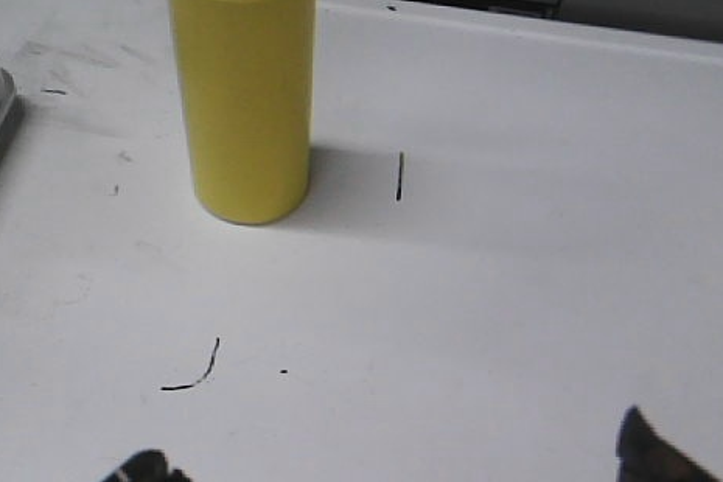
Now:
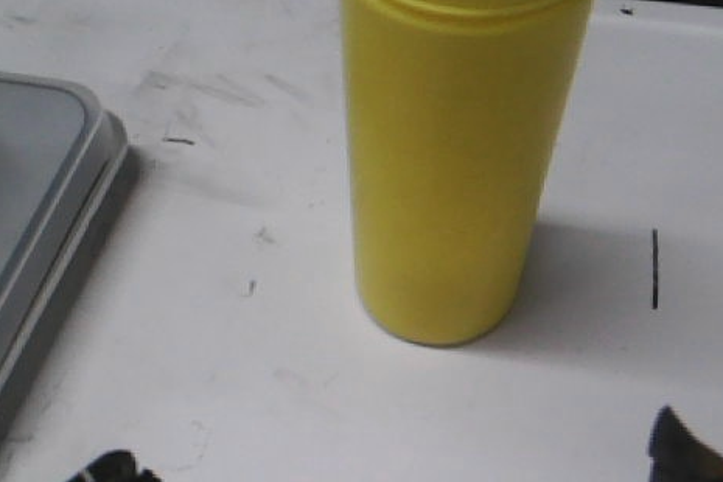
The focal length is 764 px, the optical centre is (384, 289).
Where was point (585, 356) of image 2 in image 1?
[351, 229]
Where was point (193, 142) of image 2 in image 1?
[65, 92]
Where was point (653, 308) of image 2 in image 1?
[397, 200]
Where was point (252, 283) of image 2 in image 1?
[116, 187]
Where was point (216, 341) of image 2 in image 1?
[92, 225]
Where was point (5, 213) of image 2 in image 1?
out of view
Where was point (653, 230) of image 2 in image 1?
[401, 153]
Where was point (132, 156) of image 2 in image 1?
[18, 101]
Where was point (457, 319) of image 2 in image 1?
[263, 202]
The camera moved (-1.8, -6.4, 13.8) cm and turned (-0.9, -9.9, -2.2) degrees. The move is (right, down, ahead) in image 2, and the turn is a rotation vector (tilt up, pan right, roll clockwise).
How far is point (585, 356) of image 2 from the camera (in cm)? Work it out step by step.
Same point in image 1: (351, 229)
Lens distortion: small
With the camera's turn undone = (351, 229) rotated by (0.9, 9.9, 2.2) degrees = (486, 218)
Disparity in y = 218 - 356 = -138 px
Pixels from centre = 218 - 289 = -71 px
Depth = (focal length · move down - pixels from centre · move ahead) / disparity = (764 · (-6.4) - (-71) · 13.8) / (-138) = (-4889.6 - (-979.8)) / (-138) = -3909.8 / (-138) = 28.3 cm
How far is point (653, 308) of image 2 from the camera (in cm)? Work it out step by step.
Same point in image 1: (397, 200)
Lens distortion: small
With the camera's turn undone = (397, 200) rotated by (0.9, 9.9, 2.2) degrees = (535, 189)
Disparity in y = 189 - 308 = -119 px
Pixels from centre = 189 - 289 = -100 px
Depth = (focal length · move down - pixels from centre · move ahead) / disparity = (764 · (-6.4) - (-100) · 13.8) / (-119) = (-4889.6 - (-1380)) / (-119) = -3509.6 / (-119) = 29.5 cm
